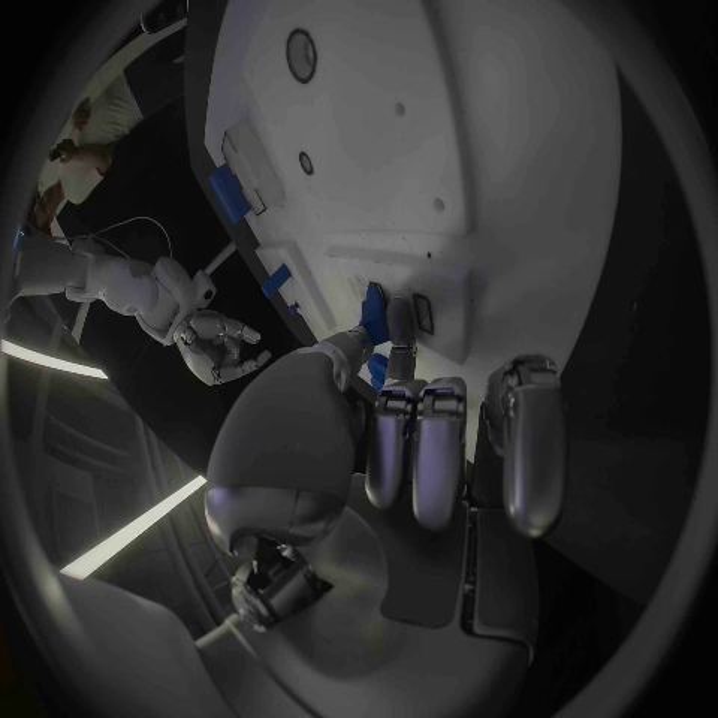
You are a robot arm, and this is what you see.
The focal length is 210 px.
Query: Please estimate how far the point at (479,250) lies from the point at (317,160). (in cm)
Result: 9.1 centimetres
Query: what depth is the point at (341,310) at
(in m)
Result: 0.226 metres
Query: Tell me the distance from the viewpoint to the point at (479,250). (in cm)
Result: 7.1 centimetres
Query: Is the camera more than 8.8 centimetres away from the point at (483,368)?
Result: yes
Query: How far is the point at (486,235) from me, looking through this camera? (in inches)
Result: 2.6 inches
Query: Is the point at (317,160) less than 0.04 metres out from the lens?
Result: no
